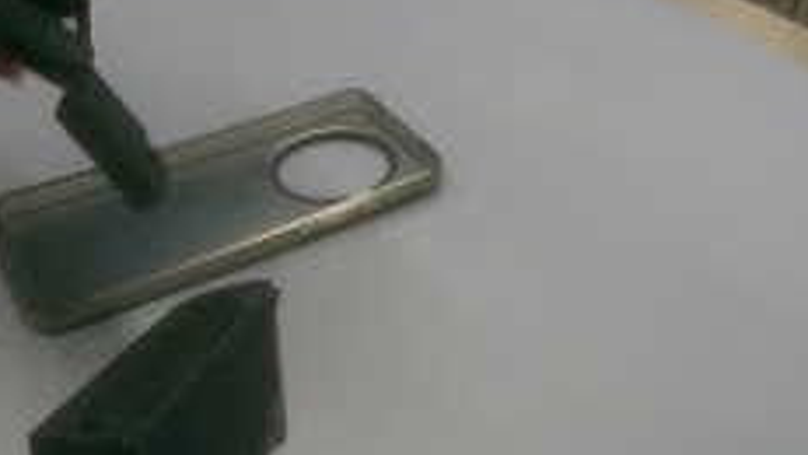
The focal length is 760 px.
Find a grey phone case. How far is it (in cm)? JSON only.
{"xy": [218, 201], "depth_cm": 31.2}
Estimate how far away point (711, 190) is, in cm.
34.5
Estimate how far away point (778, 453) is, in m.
0.241
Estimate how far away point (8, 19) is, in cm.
20.5
